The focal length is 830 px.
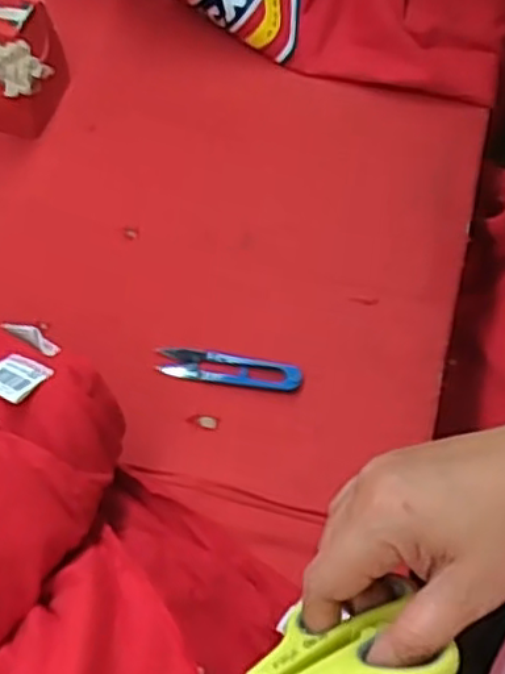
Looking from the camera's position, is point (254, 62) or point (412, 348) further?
point (254, 62)

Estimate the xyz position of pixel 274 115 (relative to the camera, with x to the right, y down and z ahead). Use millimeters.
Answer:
(18, -190, 735)

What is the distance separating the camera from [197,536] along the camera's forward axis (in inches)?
20.75

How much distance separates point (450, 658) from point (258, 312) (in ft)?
1.08

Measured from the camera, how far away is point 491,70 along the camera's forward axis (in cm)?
77.3

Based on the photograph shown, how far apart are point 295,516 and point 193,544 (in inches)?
2.96

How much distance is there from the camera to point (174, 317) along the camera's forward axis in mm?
623

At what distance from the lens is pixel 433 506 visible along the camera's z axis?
0.36 m

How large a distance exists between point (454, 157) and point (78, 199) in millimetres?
317

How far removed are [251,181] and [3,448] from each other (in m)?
0.34

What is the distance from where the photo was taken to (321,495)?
1.856ft

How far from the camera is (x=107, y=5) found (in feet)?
2.51

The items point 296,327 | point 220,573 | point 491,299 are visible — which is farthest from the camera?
point 491,299

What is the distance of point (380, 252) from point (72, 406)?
0.30 m

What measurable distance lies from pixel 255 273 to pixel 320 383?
107 millimetres

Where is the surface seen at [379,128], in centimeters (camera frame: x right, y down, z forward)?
(10.7, -17.6, 73.1)

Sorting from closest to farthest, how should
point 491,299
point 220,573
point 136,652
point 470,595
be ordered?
point 470,595, point 136,652, point 220,573, point 491,299

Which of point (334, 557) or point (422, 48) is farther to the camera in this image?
point (422, 48)

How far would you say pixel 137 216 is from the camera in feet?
2.18

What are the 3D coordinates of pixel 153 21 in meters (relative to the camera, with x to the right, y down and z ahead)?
(-0.091, -0.284, 0.768)

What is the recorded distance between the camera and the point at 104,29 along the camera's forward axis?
2.458 feet

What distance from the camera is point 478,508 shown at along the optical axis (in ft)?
1.18

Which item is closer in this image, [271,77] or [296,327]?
[296,327]
